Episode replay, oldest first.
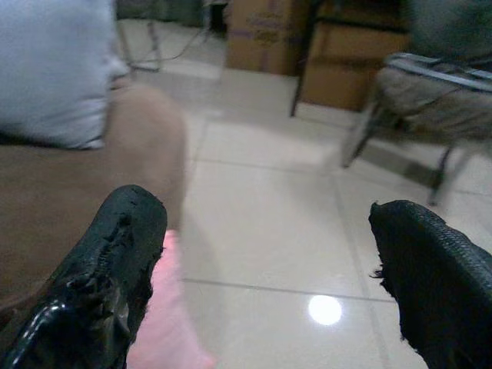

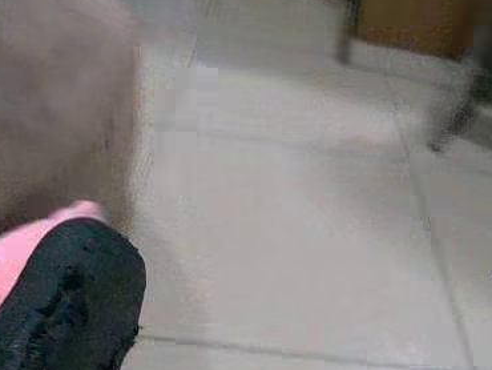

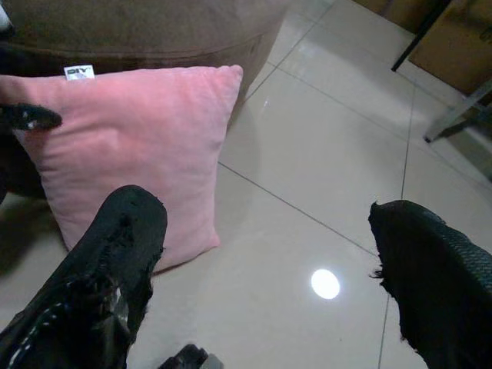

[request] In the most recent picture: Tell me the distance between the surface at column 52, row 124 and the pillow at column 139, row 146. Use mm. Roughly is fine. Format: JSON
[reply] {"answer_mm": 91}
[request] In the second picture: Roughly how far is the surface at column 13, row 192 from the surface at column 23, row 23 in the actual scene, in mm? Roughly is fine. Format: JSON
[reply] {"answer_mm": 206}
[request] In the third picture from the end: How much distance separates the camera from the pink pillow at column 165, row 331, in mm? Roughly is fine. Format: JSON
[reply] {"answer_mm": 456}
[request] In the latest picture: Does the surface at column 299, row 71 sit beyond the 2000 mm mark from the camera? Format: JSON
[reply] {"answer": false}
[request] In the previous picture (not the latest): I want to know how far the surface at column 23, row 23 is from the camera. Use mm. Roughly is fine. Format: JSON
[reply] {"answer_mm": 552}
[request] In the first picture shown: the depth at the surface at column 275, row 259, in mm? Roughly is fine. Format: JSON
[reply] {"answer_mm": 908}
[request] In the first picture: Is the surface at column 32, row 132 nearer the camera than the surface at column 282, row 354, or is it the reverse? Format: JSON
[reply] {"answer": "surface at column 32, row 132"}
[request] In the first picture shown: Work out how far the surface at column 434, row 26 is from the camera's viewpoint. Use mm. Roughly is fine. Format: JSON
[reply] {"answer_mm": 1049}
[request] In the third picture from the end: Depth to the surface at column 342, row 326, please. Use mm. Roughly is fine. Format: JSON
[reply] {"answer_mm": 778}
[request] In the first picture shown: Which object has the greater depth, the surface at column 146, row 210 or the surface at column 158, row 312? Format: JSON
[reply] {"answer": "surface at column 158, row 312"}
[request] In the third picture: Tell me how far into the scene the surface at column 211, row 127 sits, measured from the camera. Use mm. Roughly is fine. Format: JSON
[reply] {"answer_mm": 426}
